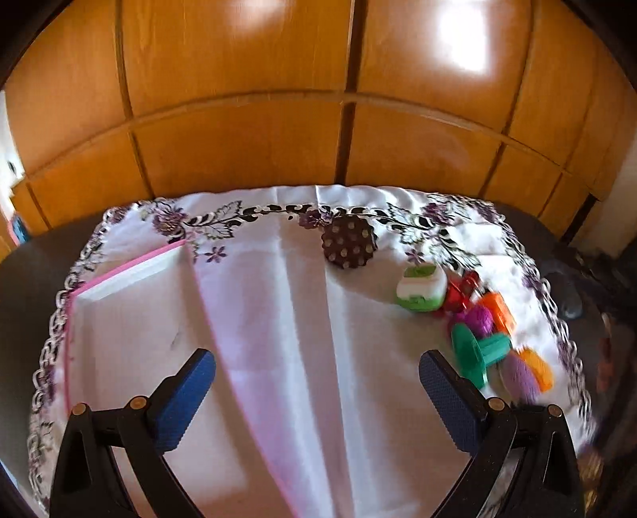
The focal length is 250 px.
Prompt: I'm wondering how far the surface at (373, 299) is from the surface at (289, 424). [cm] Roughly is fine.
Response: roughly 16 cm

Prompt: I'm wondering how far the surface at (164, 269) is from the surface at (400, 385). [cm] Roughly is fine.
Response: roughly 29 cm

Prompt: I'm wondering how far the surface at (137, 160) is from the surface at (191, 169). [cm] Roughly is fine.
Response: roughly 12 cm

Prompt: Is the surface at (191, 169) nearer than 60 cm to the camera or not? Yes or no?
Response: yes

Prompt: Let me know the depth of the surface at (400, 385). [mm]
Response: roughly 209 mm

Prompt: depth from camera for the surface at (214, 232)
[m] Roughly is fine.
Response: roughly 0.31 m

